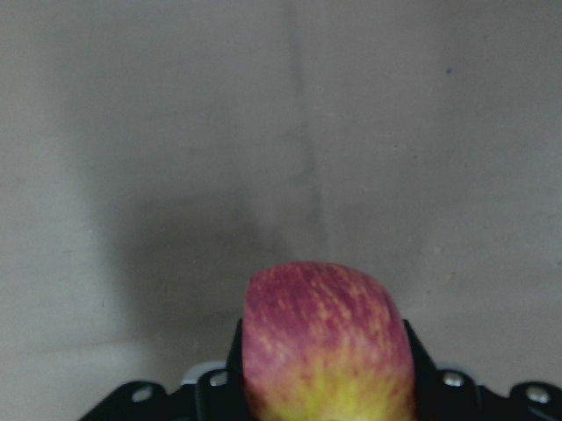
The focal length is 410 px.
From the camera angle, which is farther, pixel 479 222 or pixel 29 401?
pixel 29 401

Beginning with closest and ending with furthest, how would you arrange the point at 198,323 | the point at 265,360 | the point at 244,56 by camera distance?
the point at 265,360
the point at 244,56
the point at 198,323

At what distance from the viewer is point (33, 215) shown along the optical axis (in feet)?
0.576

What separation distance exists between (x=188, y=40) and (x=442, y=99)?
10.4 centimetres

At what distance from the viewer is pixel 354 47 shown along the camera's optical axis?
6.30 inches

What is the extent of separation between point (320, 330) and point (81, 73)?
0.137 m

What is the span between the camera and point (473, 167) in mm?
168

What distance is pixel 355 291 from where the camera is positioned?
131 mm

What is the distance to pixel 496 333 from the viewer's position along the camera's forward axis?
0.596ft

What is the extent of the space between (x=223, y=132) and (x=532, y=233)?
0.451 feet

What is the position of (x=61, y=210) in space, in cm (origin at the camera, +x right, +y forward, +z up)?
(-9.7, 17.5, -0.1)

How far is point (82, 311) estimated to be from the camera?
18.4 centimetres

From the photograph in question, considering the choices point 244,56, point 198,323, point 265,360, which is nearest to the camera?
point 265,360

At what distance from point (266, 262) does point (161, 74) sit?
8.9 cm

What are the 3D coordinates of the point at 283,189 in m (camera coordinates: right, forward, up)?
(-0.001, 0.171, 0.008)

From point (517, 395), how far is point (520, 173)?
0.097m

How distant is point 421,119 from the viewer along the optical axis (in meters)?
0.165

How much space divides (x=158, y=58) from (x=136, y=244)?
78 mm

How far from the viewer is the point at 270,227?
6.85 inches

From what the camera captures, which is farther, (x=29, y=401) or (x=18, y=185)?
(x=29, y=401)

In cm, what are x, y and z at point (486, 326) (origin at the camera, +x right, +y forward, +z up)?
(9.0, 18.1, -5.2)

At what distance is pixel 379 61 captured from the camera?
16.1 cm

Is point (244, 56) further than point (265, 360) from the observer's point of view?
Yes
